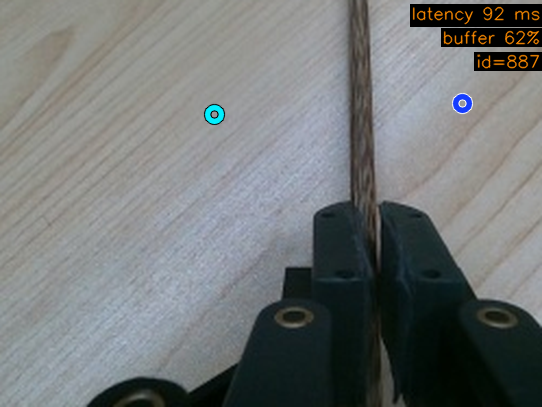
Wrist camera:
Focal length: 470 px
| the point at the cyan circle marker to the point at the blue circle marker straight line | 7.0 cm |
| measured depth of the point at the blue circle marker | 12.8 cm |
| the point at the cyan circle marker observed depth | 13.5 cm |
